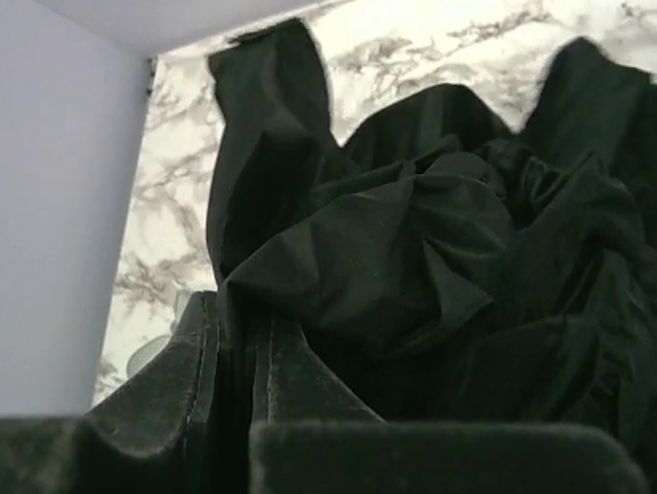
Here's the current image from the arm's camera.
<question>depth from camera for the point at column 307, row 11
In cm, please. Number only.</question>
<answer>78</answer>
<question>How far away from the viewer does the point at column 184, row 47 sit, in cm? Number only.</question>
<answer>91</answer>
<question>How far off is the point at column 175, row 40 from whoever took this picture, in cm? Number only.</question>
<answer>91</answer>
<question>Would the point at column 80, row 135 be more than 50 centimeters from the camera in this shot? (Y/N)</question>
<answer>Y.</answer>
